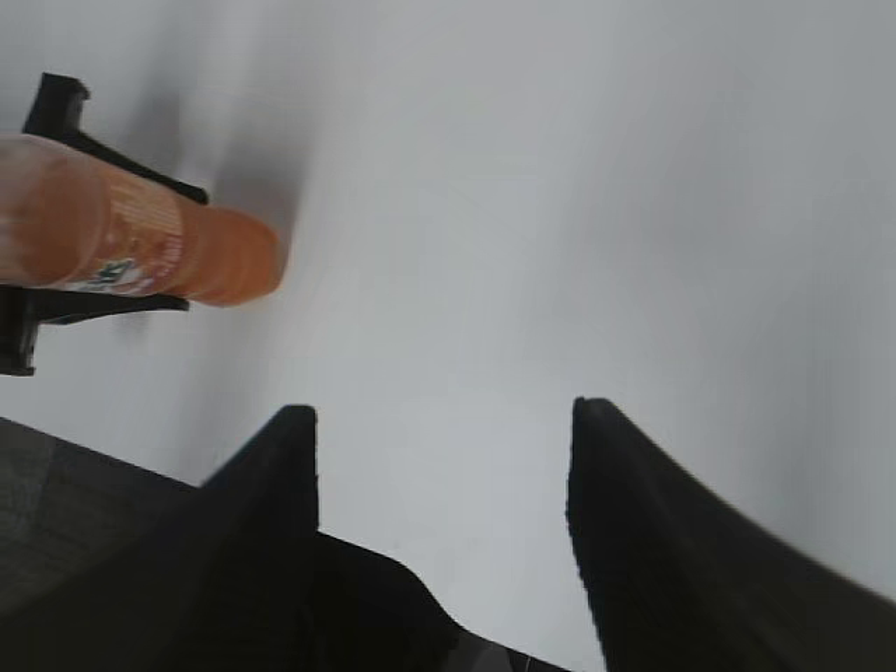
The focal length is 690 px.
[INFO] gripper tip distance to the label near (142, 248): 240 millimetres.
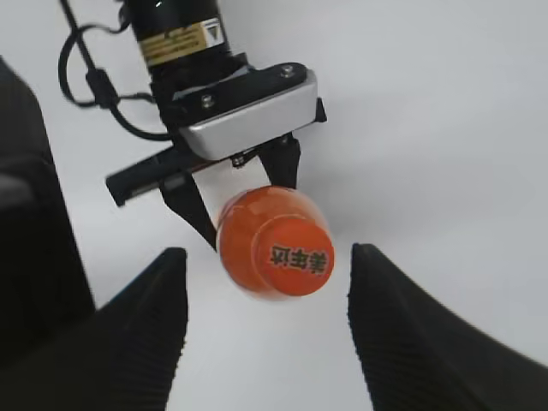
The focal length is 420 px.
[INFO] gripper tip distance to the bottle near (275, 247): 37 millimetres.
